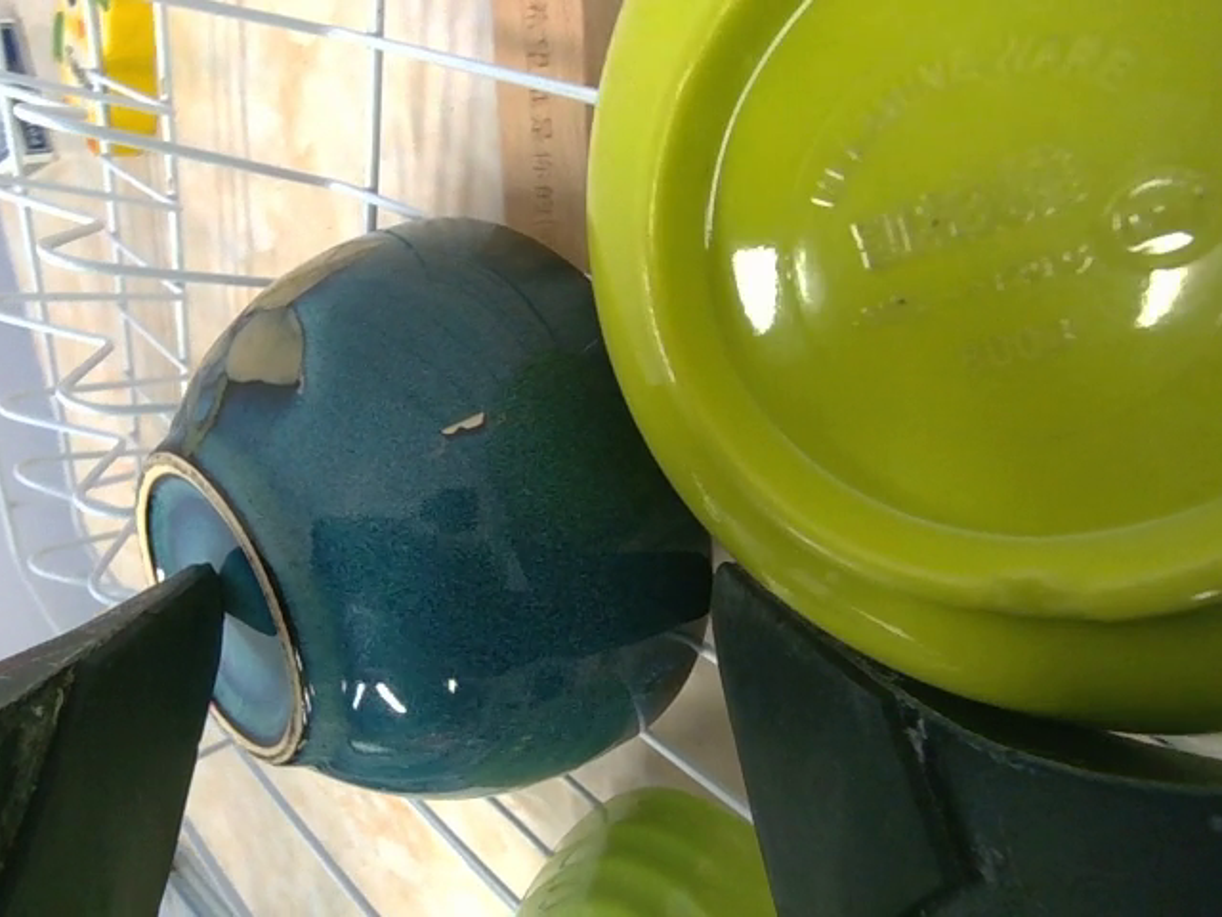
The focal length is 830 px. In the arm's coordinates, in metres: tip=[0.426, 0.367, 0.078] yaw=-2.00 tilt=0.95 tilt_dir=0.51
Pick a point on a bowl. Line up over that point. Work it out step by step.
Bowl: at (405, 476)
Spot straight below the gripper: (471, 578)
Gap right in the picture ≈ 0.007 m, after correcting for the viewing angle (in raw pixels, the point is left of the landing spot)
Gap up in the picture ≈ 0.026 m
Picture right, in the arm's axes = (cos(yaw), sin(yaw)) = (cos(-2.00), sin(-2.00)) = (-0.416, -0.909)
Picture up, in the arm's axes = (-sin(yaw), cos(yaw)) = (0.909, -0.416)
Move = gap right · picture right + gap up · picture up = 0.007 · (-0.416, -0.909) + 0.026 · (0.909, -0.416) = (0.021, -0.017) m
Goal = tip + move = (0.426, 0.367) + (0.021, -0.017) = (0.447, 0.350) m
Distance to move = √(0.021² + (-0.017)²) = 0.027 m
Lined up already (within 0.02 m)? 0.027 ≥ 0.02, so no
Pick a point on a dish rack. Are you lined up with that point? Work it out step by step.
Dish rack: at (119, 243)
Spot straight below the gripper: (471, 578)
Gap right in the picture ≈ -0.294 m
Gap up in the picture ≈ 0.030 m
Picture right, in the arm's axes = (cos(yaw), sin(yaw)) = (cos(-2.00), sin(-2.00)) = (-0.416, -0.909)
Picture up, in the arm's axes = (-sin(yaw), cos(yaw)) = (0.909, -0.416)
Move = gap right · picture right + gap up · picture up = -0.294 · (-0.416, -0.909) + 0.030 · (0.909, -0.416) = (0.150, 0.255) m
Goal = tip + move = (0.426, 0.367) + (0.150, 0.255) = (0.576, 0.622) m
Distance to move = √(0.150² + 0.255²) = 0.296 m
Lined up (within 0.02 m)? 0.296 ≥ 0.02, so no
